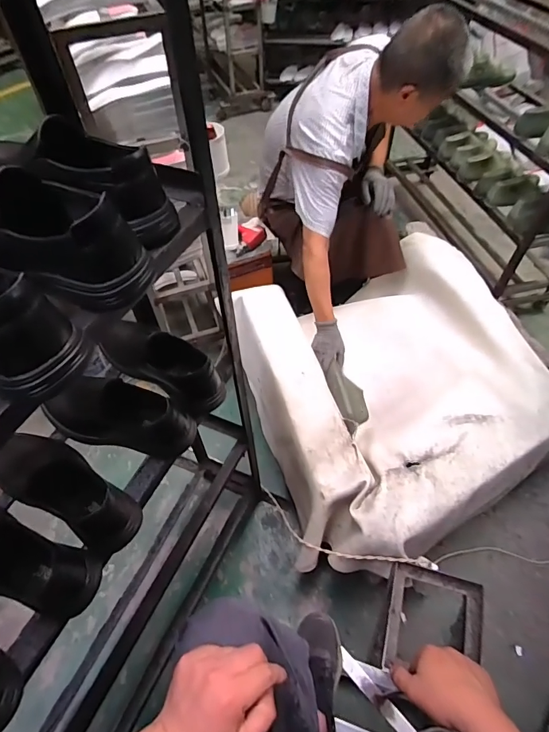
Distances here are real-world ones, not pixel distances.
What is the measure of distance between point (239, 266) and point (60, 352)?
120.5 cm

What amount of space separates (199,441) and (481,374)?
2.680 ft

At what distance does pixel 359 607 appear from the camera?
1.11m

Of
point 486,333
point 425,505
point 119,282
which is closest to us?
point 119,282

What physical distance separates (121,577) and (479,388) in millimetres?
1139

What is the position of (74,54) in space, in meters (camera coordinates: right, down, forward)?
(-0.518, -0.798, 1.097)

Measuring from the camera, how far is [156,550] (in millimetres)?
1079

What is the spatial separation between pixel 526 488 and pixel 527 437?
0.39 metres

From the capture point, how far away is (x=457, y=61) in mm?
1006

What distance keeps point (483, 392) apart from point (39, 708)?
1.42m

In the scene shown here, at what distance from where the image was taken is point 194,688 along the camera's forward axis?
36.7cm

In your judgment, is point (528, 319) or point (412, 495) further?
point (528, 319)

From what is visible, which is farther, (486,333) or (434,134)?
(434,134)

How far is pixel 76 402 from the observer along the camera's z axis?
615 mm

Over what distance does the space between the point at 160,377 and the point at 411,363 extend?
832 millimetres

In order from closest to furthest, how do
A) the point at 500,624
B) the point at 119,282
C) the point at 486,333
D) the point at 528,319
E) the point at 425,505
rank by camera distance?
1. the point at 119,282
2. the point at 425,505
3. the point at 500,624
4. the point at 486,333
5. the point at 528,319

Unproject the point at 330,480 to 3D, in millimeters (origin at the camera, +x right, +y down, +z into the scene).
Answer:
(131, 274, 951)

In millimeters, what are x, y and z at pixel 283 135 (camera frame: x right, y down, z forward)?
(23, -684, 1280)

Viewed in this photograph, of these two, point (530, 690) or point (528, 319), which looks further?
point (528, 319)

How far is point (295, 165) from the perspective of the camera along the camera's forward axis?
1262 mm

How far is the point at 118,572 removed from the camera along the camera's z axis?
3.749 ft

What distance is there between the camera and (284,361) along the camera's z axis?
1.18 meters

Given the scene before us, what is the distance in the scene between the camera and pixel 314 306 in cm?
128.0
